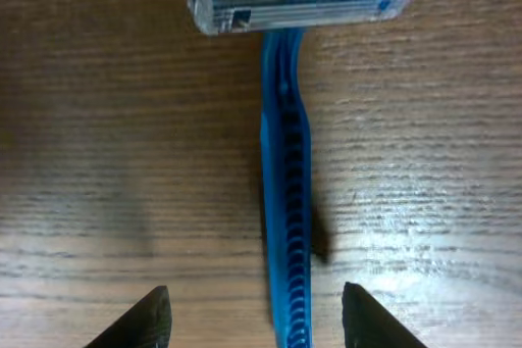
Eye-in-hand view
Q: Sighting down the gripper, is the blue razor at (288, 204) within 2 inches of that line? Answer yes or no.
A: Yes.
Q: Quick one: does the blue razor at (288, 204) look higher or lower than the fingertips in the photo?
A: Higher.
